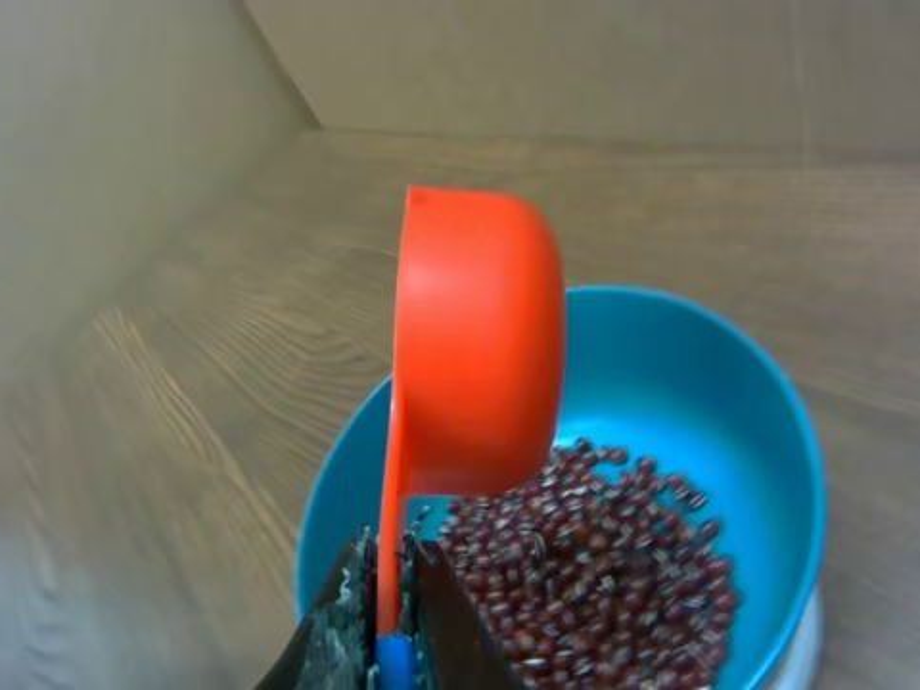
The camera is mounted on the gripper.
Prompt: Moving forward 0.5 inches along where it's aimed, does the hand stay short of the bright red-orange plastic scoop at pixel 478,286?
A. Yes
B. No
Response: A

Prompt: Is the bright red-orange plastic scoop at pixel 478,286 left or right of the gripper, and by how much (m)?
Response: 0.011 metres to the right

